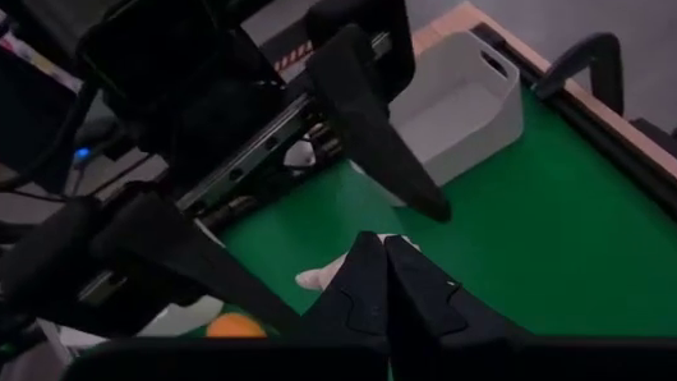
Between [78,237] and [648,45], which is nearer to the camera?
[78,237]

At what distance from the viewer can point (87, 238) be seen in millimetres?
145

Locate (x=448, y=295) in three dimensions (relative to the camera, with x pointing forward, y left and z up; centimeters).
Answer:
(7.1, -1.9, -1.8)

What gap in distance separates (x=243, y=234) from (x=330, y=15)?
1.565 feet

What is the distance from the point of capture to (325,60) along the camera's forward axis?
156 mm

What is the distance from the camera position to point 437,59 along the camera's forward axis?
51.7cm

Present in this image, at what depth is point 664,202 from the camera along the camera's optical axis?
1.125ft

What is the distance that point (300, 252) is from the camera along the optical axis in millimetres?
527

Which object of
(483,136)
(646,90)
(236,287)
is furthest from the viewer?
(646,90)

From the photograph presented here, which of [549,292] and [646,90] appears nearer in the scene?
[549,292]

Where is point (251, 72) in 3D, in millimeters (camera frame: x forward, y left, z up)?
(177, 37, 51)

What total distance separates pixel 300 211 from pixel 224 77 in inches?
16.13

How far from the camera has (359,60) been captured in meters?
0.160

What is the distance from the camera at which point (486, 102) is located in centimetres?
51.3

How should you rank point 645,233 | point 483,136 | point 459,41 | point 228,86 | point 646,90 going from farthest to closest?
point 646,90, point 459,41, point 483,136, point 645,233, point 228,86

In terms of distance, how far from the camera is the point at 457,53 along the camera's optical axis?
51.5cm

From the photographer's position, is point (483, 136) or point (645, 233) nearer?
point (645, 233)

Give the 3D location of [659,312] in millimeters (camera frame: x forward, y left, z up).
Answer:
(309, -242, -92)

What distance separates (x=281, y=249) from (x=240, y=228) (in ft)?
0.328

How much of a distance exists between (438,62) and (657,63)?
128.7cm

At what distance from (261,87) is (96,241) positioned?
8.5cm

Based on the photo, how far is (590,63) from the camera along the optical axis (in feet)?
1.450

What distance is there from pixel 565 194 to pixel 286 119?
1.078 ft
